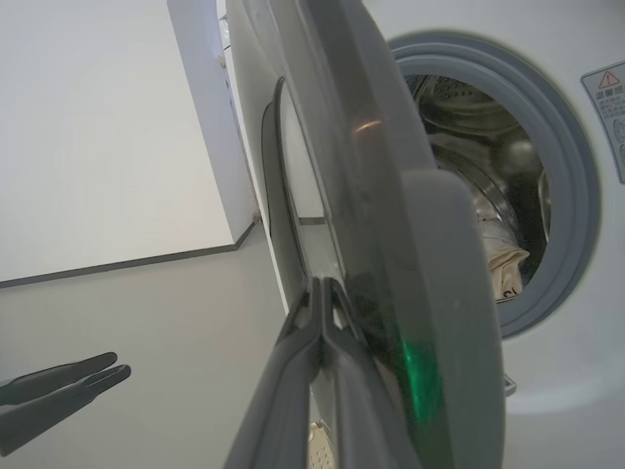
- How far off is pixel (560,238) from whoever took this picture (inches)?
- around 9.5 in
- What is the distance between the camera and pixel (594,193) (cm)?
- around 21.8 cm
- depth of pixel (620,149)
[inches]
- around 7.8 in
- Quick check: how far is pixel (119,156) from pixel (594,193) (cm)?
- around 201.8 cm
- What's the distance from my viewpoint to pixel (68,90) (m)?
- around 1.598 m
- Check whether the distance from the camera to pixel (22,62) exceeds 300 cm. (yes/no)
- no
